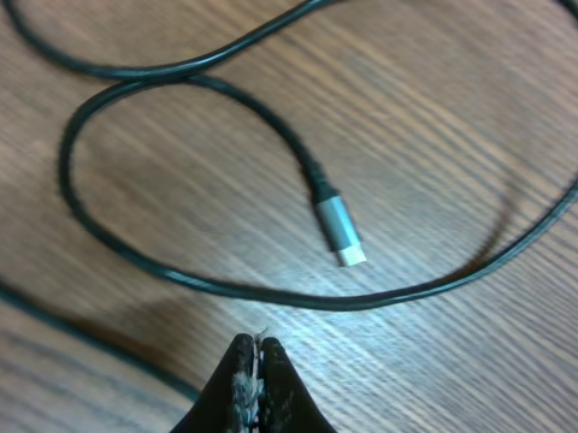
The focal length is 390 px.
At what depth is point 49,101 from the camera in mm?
141

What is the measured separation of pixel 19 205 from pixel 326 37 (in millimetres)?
142

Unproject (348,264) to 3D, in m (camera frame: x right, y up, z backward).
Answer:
(0.023, -0.019, -0.155)

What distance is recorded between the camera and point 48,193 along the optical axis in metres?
0.135

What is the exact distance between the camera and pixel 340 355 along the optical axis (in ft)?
0.497

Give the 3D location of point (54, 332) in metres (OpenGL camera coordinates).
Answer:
(-0.081, -0.040, -0.128)

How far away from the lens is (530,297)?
6.95 inches

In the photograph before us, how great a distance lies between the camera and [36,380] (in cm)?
12.4

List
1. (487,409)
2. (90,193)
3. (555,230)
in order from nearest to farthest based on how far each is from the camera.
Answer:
(90,193), (487,409), (555,230)

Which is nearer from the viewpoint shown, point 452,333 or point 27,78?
point 27,78

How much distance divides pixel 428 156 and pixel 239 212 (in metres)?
0.088

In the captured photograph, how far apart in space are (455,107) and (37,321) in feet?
0.633

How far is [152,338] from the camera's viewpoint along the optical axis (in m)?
0.136

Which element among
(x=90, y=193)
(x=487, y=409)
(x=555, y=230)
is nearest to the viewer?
(x=90, y=193)

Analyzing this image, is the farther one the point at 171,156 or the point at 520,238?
the point at 520,238

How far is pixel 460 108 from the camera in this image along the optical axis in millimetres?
186

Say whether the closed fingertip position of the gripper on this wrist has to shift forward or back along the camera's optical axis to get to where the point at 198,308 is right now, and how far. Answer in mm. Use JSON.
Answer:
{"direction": "forward", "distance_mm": 47}

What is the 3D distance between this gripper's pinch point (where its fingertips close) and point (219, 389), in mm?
30

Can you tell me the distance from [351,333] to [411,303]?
2.9cm

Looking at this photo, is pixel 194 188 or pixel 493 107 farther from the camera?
pixel 493 107

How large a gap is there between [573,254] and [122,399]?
0.658 ft

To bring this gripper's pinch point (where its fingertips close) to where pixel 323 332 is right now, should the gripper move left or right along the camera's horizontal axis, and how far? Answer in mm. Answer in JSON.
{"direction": "right", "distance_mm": 21}

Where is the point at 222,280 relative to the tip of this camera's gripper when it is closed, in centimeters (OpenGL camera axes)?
(-1.7, 1.0, -5.1)

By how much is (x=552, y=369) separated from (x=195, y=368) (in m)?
0.149

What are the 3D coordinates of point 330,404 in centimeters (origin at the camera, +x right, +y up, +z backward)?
(1.5, -7.1, -14.7)

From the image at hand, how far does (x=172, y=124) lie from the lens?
0.496 ft

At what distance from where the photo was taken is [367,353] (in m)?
0.154
